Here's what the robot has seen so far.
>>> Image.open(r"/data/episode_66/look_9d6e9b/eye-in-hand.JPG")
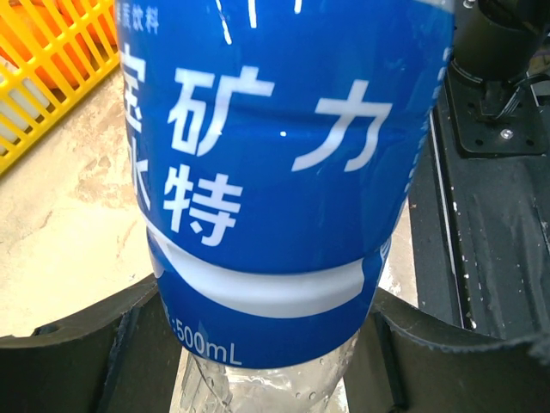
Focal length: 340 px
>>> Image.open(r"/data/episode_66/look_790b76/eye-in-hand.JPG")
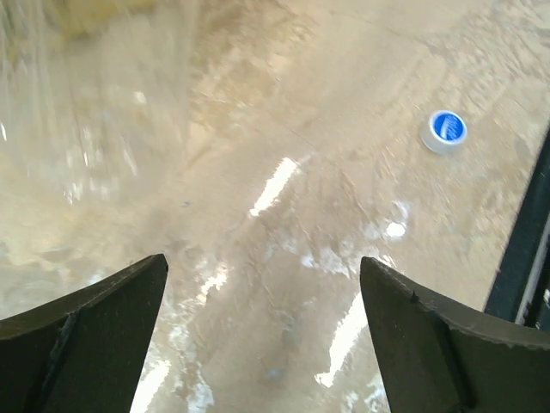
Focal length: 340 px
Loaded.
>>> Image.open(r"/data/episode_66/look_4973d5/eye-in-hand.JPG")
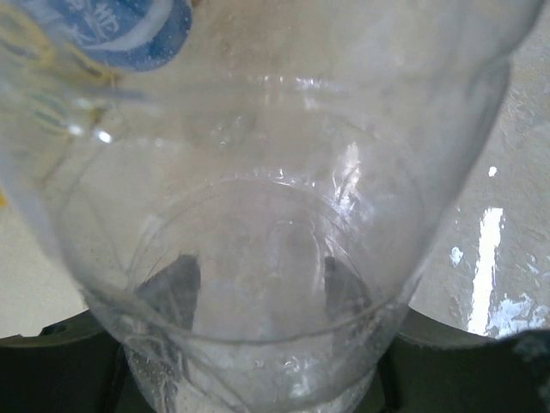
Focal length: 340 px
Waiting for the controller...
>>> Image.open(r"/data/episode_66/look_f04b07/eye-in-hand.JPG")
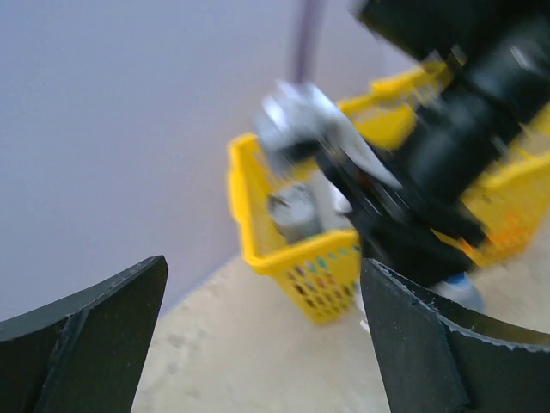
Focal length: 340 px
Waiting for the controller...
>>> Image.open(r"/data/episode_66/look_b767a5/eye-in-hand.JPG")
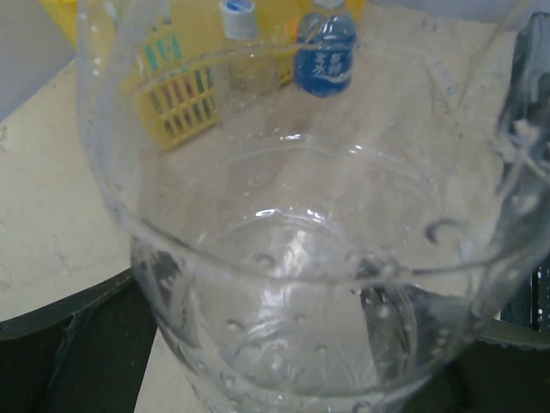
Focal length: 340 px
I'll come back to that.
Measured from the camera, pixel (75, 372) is 0.081m away.
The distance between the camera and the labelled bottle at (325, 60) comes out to 0.337m.
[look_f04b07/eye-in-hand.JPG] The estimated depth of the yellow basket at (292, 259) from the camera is 0.403m.
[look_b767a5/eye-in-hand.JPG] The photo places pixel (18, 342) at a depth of 0.063m.
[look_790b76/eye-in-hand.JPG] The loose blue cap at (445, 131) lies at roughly 0.255m from the camera.
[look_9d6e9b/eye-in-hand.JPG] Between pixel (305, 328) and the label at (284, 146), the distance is 0.034m.
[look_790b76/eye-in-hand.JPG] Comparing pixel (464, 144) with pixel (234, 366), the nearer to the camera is pixel (234, 366).
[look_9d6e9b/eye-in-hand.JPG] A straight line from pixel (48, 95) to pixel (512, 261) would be 0.414m long.
